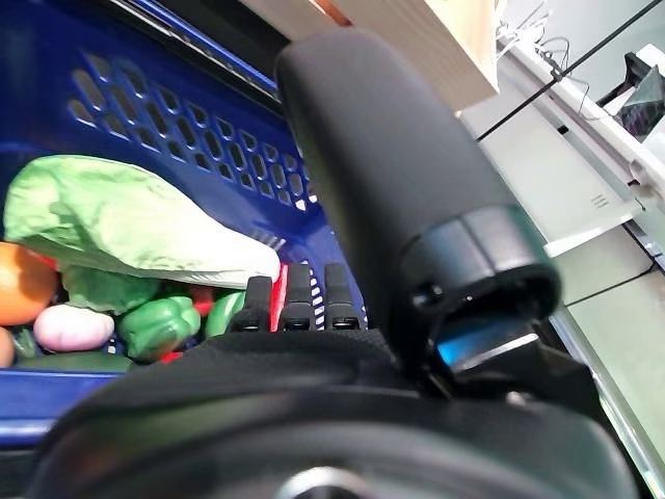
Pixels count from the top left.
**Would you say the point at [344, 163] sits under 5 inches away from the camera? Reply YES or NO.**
YES

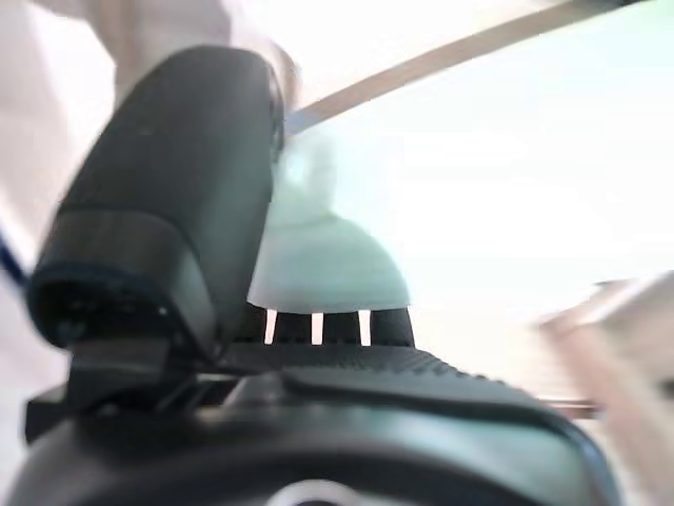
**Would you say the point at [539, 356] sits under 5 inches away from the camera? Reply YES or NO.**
NO

